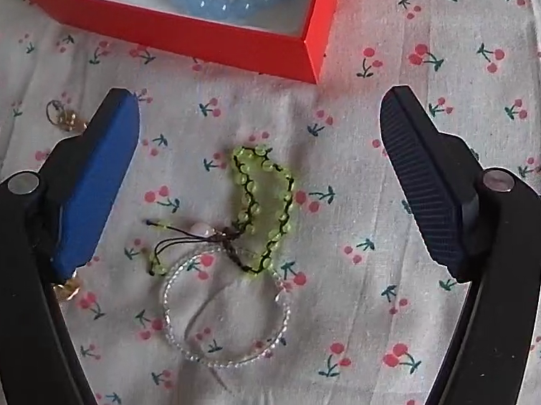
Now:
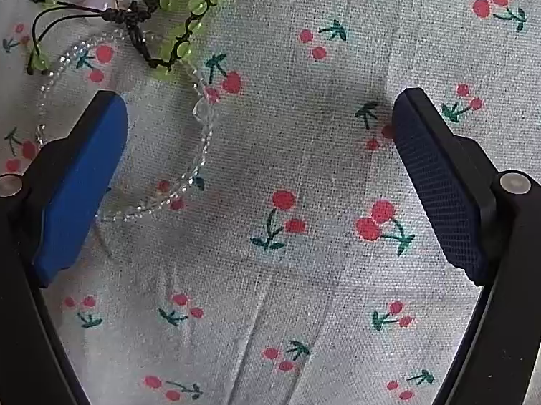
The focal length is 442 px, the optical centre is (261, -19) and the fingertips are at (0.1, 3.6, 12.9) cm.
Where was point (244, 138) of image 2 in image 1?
[310, 313]
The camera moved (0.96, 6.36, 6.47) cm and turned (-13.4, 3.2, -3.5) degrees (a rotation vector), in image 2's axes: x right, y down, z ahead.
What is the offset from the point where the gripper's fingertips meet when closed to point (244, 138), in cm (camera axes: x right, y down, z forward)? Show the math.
Same point in image 1: (310, 313)
Lens distortion: too large to triangulate
Depth ≈ 12.2 cm
Right of the camera ≈ -0.5 cm
Down from the camera ≈ 4.5 cm
Offset = (right, down, depth) − fingertips = (-0.5, 4.5, 12.2) − (0.1, 3.6, 12.9) = (-0.6, 0.9, -0.7) cm
If I closed now, would that point be between the fingertips? yes
